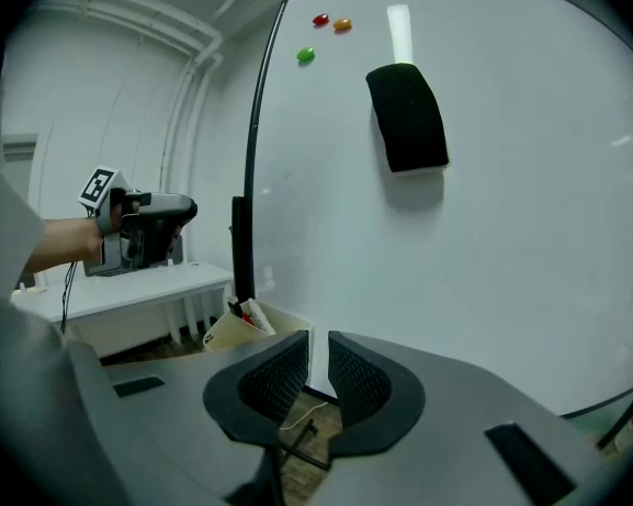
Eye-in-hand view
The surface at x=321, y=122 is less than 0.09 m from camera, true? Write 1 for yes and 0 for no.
0
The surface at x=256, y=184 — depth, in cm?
23.2 cm from the camera.
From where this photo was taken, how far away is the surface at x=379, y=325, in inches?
Close to 6.8 in.
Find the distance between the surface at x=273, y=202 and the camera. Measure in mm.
Close to 219 mm.
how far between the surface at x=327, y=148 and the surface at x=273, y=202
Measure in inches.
approx 3.9 in
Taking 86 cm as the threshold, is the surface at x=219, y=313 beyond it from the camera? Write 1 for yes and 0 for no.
1
